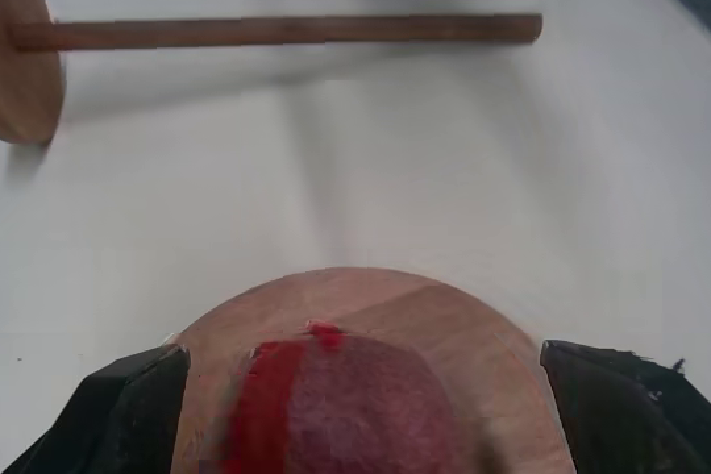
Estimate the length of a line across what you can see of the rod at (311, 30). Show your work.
Actual span: about 24.2 cm
Edge pixels: (9, 36), (541, 27)
Apparent span = sqrt((541 - 9)^2 + (36 - 27)^2) = 532 px
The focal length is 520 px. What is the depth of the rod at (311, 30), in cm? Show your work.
Depth = focal length * actual span / apparent span = 520 * 24.2 / 532 = 23.7 cm
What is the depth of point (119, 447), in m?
0.07
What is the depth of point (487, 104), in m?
0.23
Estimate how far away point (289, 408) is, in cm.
10.2
